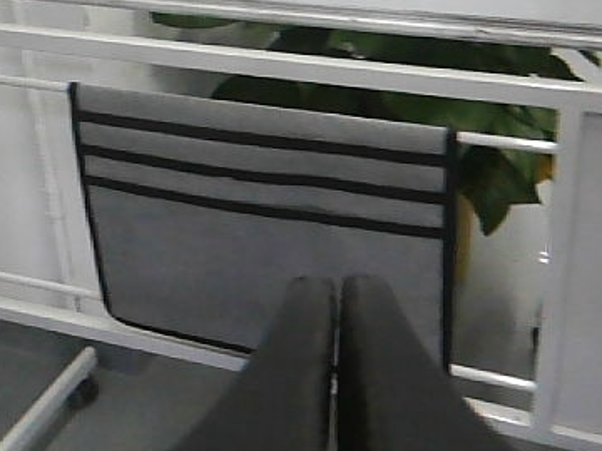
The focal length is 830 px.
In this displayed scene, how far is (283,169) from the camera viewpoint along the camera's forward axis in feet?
2.775

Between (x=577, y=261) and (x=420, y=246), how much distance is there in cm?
14.8

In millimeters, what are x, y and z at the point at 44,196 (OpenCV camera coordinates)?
(-404, -48, 1331)

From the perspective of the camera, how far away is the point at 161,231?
95.1 centimetres

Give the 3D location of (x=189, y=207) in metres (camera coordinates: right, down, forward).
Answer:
(-0.122, -0.020, 0.915)

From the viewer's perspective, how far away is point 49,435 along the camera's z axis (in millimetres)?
1454

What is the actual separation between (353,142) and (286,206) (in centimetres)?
11.1

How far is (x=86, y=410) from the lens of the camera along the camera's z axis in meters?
1.506

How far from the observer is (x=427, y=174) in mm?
777

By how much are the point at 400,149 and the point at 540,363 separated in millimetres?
264

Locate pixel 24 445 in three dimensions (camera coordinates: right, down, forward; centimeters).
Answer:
(-44.2, 34.8, 140.6)

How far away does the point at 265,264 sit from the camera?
0.912m

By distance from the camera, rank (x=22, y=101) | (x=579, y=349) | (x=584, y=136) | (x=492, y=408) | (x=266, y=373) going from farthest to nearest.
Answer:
(x=22, y=101)
(x=492, y=408)
(x=579, y=349)
(x=584, y=136)
(x=266, y=373)

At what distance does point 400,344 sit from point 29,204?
1328 millimetres

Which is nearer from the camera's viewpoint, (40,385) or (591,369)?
(591,369)

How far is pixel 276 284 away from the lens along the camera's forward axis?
0.918 meters

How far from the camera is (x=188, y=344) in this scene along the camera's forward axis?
1012 mm

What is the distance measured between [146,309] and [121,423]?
0.528 metres

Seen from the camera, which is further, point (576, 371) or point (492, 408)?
point (492, 408)

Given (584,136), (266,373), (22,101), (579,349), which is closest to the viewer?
(266,373)

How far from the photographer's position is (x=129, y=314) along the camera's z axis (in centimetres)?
102.3

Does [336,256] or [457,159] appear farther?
[336,256]

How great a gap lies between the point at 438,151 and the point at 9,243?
2.881ft
